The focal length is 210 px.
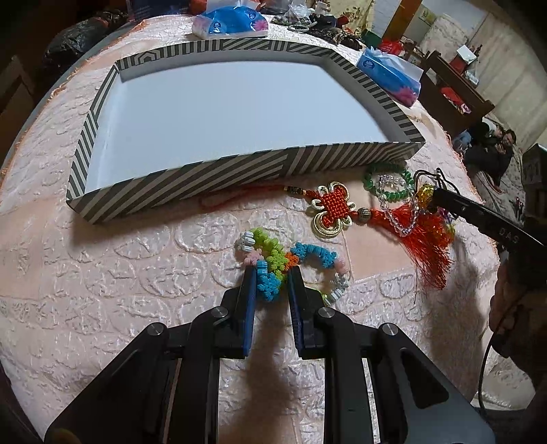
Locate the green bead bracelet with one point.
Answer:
(396,196)

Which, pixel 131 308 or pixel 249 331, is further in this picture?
pixel 131 308

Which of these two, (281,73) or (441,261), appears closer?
(441,261)

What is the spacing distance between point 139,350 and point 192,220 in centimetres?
9.2

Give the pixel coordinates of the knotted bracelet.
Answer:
[291,263]

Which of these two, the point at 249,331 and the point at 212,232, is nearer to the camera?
the point at 249,331

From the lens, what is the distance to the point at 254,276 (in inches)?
4.35

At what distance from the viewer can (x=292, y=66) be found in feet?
0.81

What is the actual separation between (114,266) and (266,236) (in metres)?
0.10

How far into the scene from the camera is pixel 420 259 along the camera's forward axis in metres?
0.16

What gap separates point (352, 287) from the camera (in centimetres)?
13.6

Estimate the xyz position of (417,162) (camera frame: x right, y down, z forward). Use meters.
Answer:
(0.195, -0.081, 0.222)

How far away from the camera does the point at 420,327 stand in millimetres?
132

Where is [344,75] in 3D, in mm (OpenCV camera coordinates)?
(113, -228, 251)

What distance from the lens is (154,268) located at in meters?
0.12

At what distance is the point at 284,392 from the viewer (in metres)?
0.10

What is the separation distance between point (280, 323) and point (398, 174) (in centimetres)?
19.3

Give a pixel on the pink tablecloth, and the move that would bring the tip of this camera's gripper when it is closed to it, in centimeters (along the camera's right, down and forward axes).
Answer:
(103, 273), offset (-11.1, -0.2, -2.6)

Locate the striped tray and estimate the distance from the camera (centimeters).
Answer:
(178, 184), 11.7 centimeters

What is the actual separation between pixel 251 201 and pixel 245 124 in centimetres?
8.0

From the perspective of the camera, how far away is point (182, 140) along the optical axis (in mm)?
156

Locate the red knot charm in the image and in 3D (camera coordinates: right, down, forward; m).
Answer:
[333, 205], at (0.048, -0.014, 0.155)
